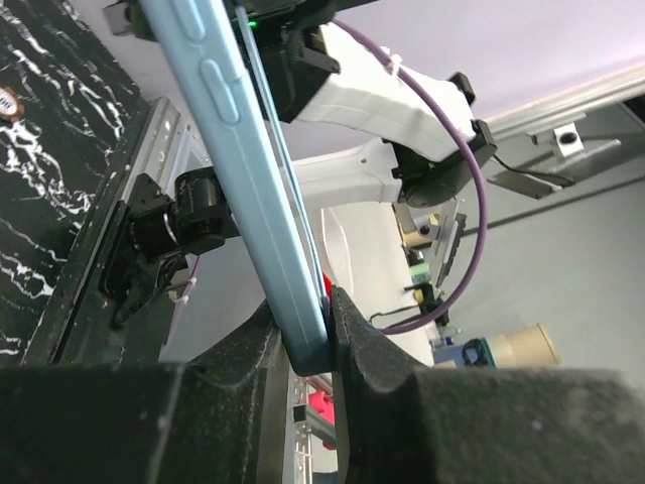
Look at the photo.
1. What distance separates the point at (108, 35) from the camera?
~56.0 cm
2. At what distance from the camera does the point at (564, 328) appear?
~232.7 cm
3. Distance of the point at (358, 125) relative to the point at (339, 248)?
~102.4 cm
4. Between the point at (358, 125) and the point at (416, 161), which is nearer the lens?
the point at (358, 125)
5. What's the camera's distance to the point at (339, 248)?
~135.0 cm
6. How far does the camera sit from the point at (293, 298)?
~9.6 cm
